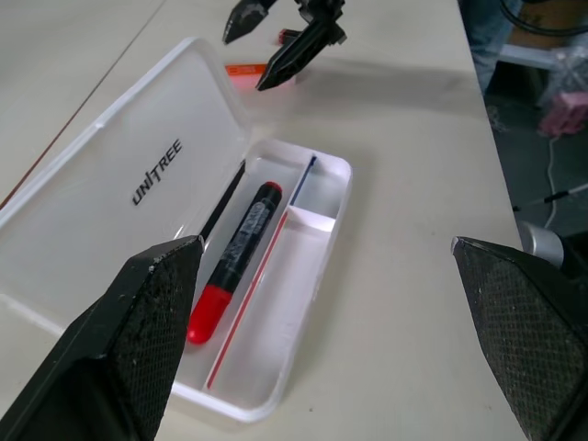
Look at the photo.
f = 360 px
depth to the red marker @ (233, 261): 0.230 m.
point (209, 287) vs point (548, 348) nearer camera: Point (548, 348).
sensor-to-point (180, 347) distance: 0.084 m.
depth of point (350, 293): 0.241 m.
closer to camera (point (217, 390) vs point (209, 244)): Point (217, 390).
measured depth of point (328, 359): 0.214 m.
